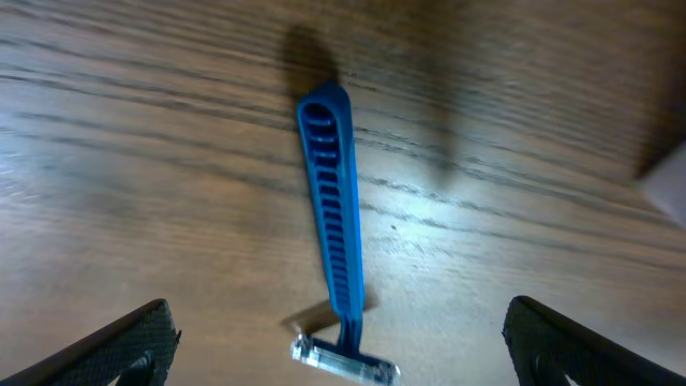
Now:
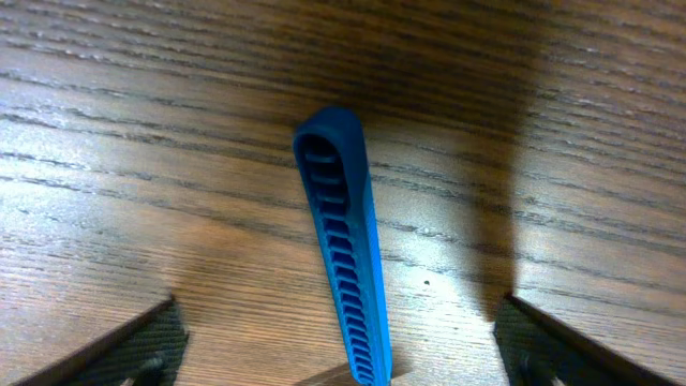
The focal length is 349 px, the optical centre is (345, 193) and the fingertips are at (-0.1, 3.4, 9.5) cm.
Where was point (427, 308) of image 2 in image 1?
[393, 249]
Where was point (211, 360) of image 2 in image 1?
[207, 303]
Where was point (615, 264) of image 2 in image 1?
[535, 210]
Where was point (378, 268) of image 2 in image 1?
[357, 215]
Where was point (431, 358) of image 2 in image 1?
[395, 293]
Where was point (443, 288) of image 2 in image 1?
[405, 232]
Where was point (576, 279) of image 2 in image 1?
[507, 223]
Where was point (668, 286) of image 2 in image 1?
[572, 228]
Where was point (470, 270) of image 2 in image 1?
[427, 216]
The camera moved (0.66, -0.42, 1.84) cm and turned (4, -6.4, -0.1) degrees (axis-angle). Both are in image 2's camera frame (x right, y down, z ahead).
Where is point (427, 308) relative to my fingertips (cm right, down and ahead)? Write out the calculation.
In image 1: (393, 249)
Lens distortion: small
Without the rotation = (393, 249) rotated by (-4, 6.4, 0.1) degrees = (434, 276)
Shift in y = 276 - 308 = -32 px
Pixels from centre = 276 - 193 = 83 px
Depth = (focal length * move down - pixels from centre * move ahead) / shift = (349 * (-0.42) - 83 * 1.84) / (-32) = (-146.58 - 152.72) / (-32) = -299.3 / (-32) = 9.4 cm
Right of the camera = (x - centre x) * depth / focal length = (427 - 345) * 9.4 / 349 = 2.2 cm
Down from the camera = (y - centre y) * depth / focal length = (308 - 193) * 9.4 / 349 = 3.1 cm
From the fingertips = (right, down, depth) - fingertips = (2.2, 3.1, 9.4) - (-0.1, 3.4, 9.5) = (2.3, -0.3, -0.1) cm
Would closing now pinch that exact spot? maybe
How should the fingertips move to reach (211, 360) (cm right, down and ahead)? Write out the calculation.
In image 1: (207, 303)
Lens distortion: small
Without the rotation = (207, 303) rotated by (-4, 6.4, 0.1) degrees = (247, 326)
Shift in x = 247 - 211 = 36 px
Pixels from centre = 247 - 345 = -98 px
Depth = (focal length * move right - pixels from centre * move ahead) / shift = (349 * 0.66 - (-98) * 1.84) / 36 = (230.34 - (-180.32)) / 36 = 410.66 / 36 = 11.4 cm
Right of the camera = (x - centre x) * depth / focal length = (211 - 345) * 11.4 / 349 = -4.4 cm
Down from the camera = (y - centre y) * depth / focal length = (360 - 193) * 11.4 / 349 = 5.5 cm
From the fingertips = (right, down, depth) - fingertips = (-4.4, 5.5, 11.4) - (-0.1, 3.4, 9.5) = (-4.3, 2.1, 1.9) cm
Would closing now pinch that exact spot? no
